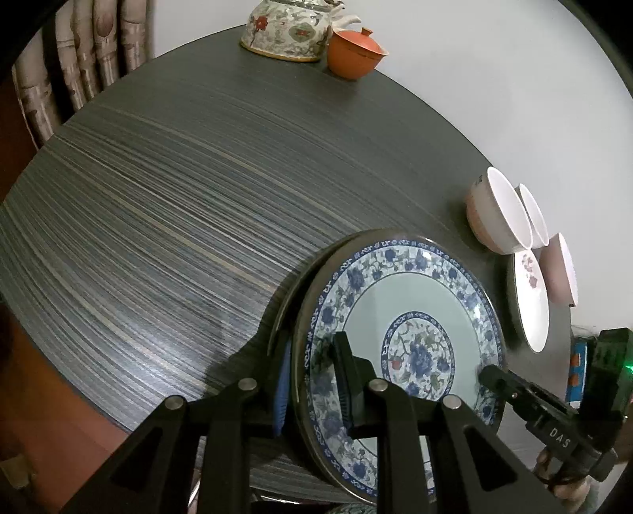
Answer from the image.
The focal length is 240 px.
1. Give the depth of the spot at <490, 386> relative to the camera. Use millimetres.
139
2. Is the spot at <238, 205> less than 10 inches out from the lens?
Yep.
